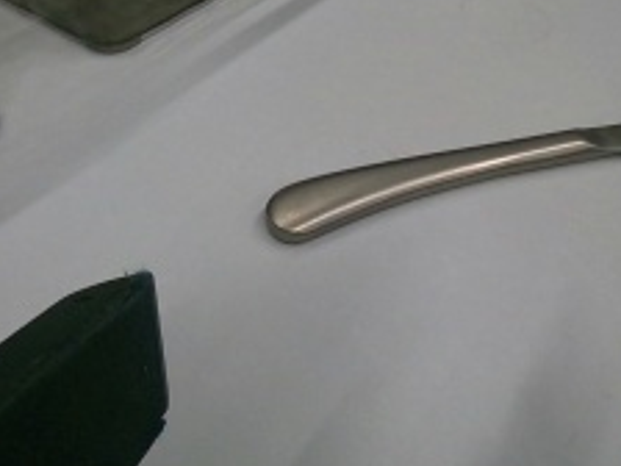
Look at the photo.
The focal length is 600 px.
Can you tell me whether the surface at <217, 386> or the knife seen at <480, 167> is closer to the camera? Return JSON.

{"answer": "surface at <217, 386>"}

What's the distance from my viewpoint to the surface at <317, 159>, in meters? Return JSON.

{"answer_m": 0.194}

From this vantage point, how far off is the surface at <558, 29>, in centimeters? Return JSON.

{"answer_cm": 24.7}

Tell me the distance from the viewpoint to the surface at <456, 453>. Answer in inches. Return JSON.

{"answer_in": 5.3}

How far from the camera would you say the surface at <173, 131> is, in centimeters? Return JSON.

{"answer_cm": 20.0}

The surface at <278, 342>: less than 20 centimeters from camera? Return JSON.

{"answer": true}

